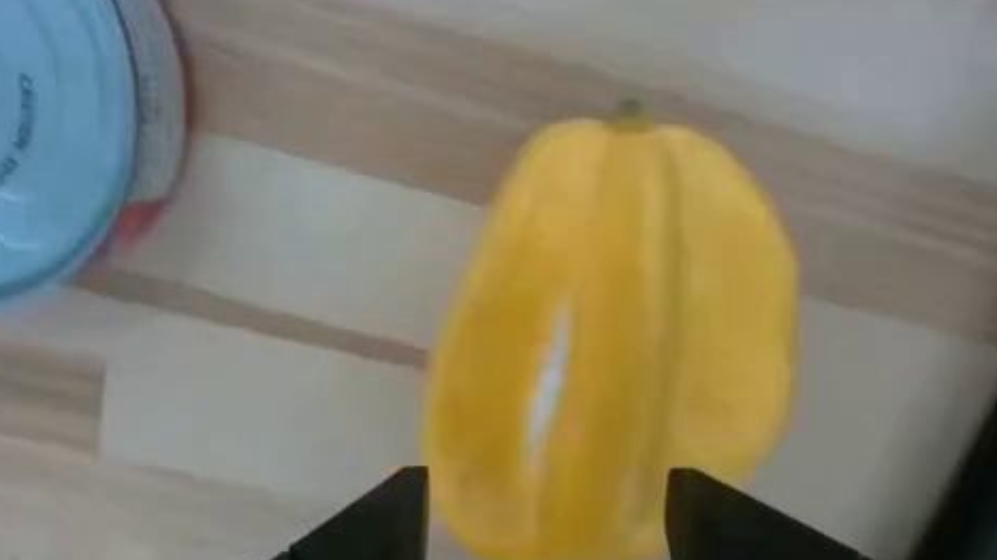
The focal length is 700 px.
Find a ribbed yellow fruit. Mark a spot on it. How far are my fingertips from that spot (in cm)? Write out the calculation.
Where the fingertips would meet: at (549, 493), depth ≈ 10.9 cm
Ribbed yellow fruit: at (613, 360), depth ≈ 11.8 cm
Forward = object depth − fingertip depth = 11.8 − 10.9 = 0.9 cm
Right of the fingertips ≈ 1.2 cm
Down from the fingertips ≈ -2.1 cm
Straight-line distance = √(forward² + right² + down²) = √(0.9² + 1.2² + (-2.1)²) = 2.6 cm
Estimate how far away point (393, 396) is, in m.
0.182
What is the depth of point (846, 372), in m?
0.185
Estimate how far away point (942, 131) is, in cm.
16.4
